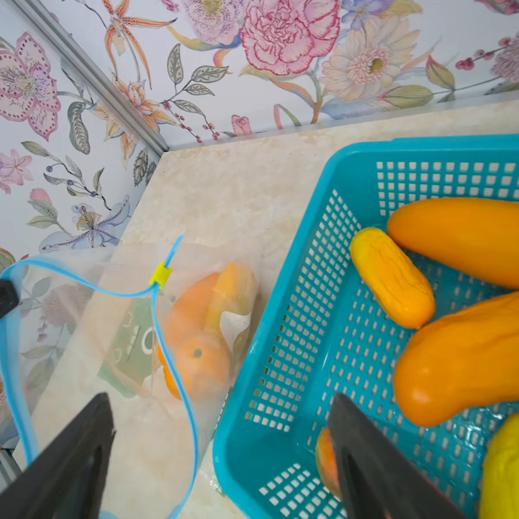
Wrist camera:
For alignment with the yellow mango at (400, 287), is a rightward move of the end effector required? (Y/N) Y
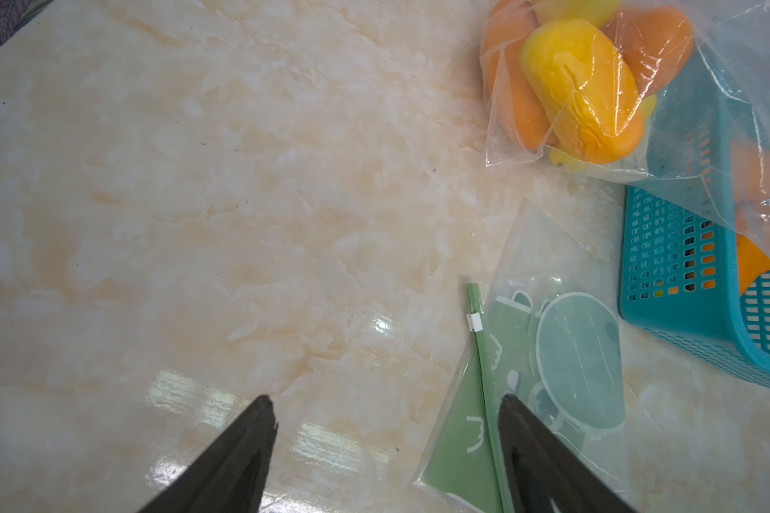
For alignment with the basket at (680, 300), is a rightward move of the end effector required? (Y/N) Y
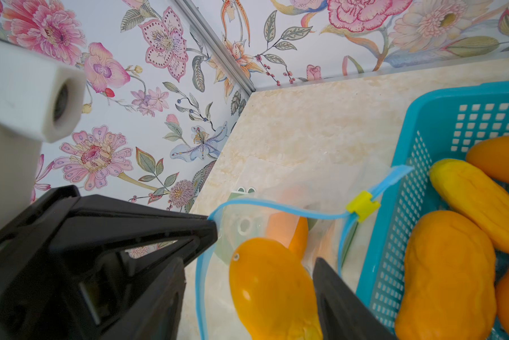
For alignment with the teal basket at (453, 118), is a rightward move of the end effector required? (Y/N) Y
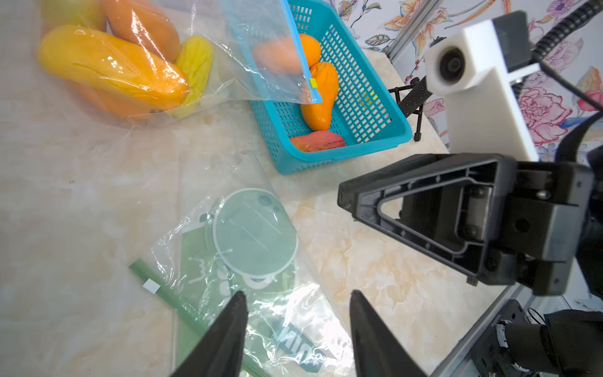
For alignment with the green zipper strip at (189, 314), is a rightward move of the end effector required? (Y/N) N
